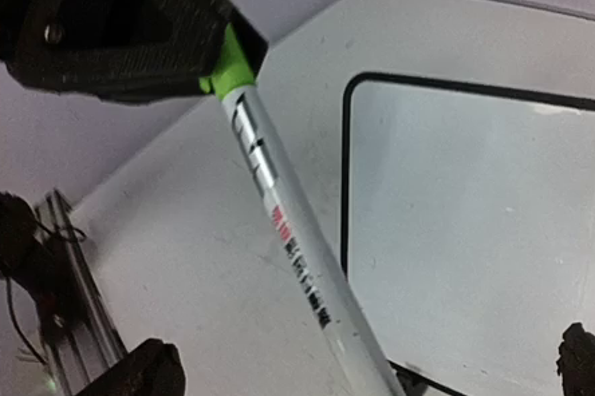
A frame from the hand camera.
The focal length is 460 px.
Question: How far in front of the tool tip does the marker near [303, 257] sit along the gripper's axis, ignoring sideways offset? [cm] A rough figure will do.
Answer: That'd be 2 cm.

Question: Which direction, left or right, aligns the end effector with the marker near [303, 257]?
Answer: Pretty sure it's left.

